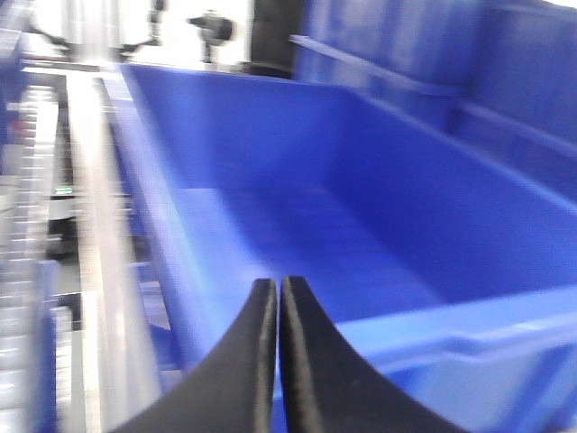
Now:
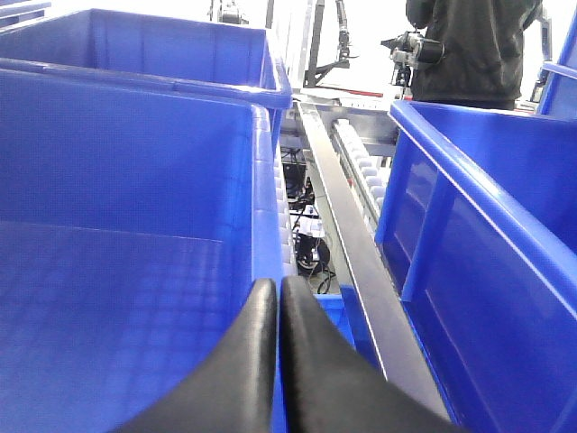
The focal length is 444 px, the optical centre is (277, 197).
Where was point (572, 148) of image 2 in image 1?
[265, 101]
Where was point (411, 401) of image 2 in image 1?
on the gripper
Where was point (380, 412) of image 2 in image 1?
on the gripper
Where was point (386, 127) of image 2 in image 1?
hidden
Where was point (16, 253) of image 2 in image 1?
out of view
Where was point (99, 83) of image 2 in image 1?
out of view
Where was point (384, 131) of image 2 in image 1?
hidden
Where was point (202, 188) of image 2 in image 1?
out of view
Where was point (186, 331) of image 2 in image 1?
out of view
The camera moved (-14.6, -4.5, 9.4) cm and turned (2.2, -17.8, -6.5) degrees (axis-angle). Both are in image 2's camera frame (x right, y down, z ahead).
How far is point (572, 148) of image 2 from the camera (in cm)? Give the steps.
Same point in image 1: (265, 101)
Lens distortion: small
With the camera's turn undone = (265, 101) rotated by (-2.2, 17.8, 6.5) degrees = (416, 122)
Parallax in x = 416 - 572 = -156 px
Pixels from centre = 416 - 277 = 139 px
Depth = (focal length * move right - pixels from centre * move ahead) / parallax = (444 * (-14.6) - 139 * 9.4) / (-156) = (-6482.4 - 1306.6) / (-156) = -7789 / (-156) = 49.9 cm
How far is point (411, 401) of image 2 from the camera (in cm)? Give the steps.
Same point in image 1: it moves with the camera, so can't triangulate
Estimated depth ~ 6.5 cm
